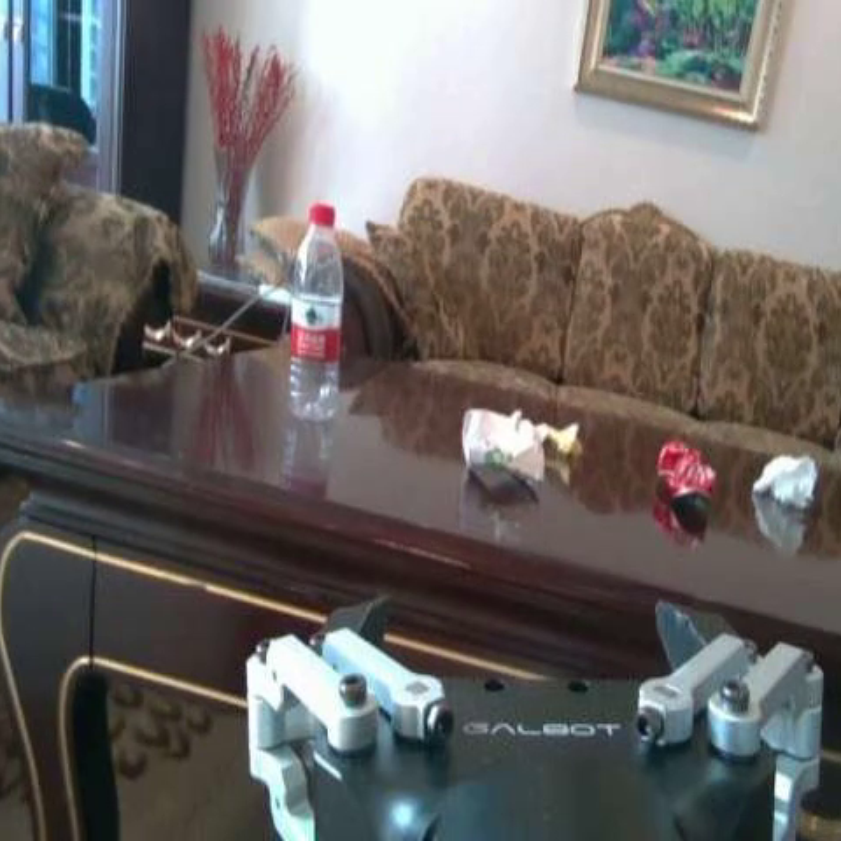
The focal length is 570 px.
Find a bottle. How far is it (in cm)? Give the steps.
Position in the image: (318, 270)
Edge pixels: (291, 310), (340, 312)
Span in pixels = sqrt((340 - 291)^2 + (312 - 310)^2) = 49 px
Physical span: about 6.3 cm
Depth = focal length * physical span / span in pixels = 570 * 6.3 / 49 = 73.3 cm
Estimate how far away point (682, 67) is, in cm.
242.9
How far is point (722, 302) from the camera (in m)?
2.227
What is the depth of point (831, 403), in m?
2.157
